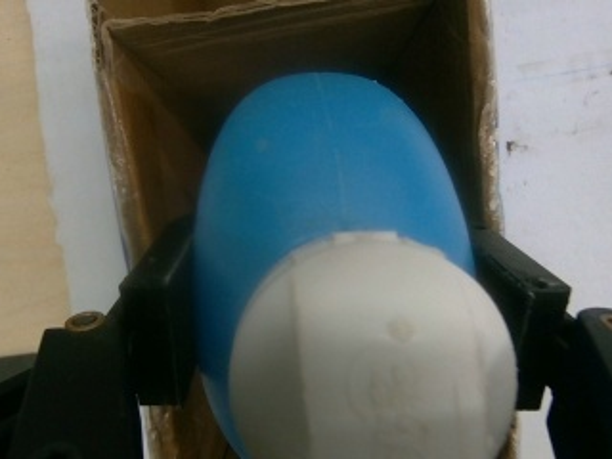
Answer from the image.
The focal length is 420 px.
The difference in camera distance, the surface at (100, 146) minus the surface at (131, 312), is 21 centimetres.
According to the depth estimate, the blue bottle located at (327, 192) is 7 centimetres from the camera.
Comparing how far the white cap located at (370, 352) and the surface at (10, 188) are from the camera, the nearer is the white cap located at (370, 352).
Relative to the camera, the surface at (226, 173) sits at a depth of 9 centimetres.
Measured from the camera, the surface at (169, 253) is 8 centimetres away.
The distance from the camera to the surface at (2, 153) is 29 centimetres.
